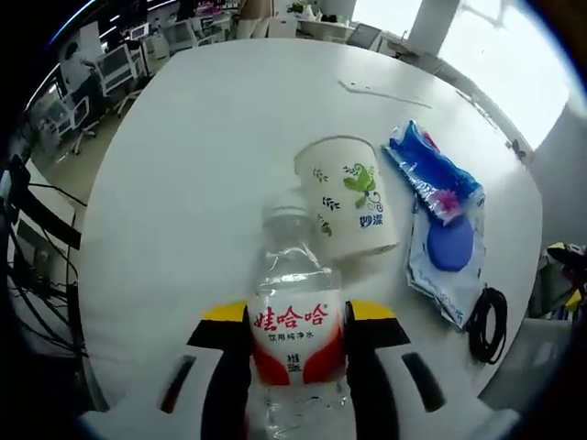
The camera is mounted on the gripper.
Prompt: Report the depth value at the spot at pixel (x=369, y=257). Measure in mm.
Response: 158 millimetres

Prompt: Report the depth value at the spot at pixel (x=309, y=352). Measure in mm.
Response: 72 millimetres

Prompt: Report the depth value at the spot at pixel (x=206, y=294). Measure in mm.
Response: 127 millimetres

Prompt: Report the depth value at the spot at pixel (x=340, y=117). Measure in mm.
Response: 253 millimetres

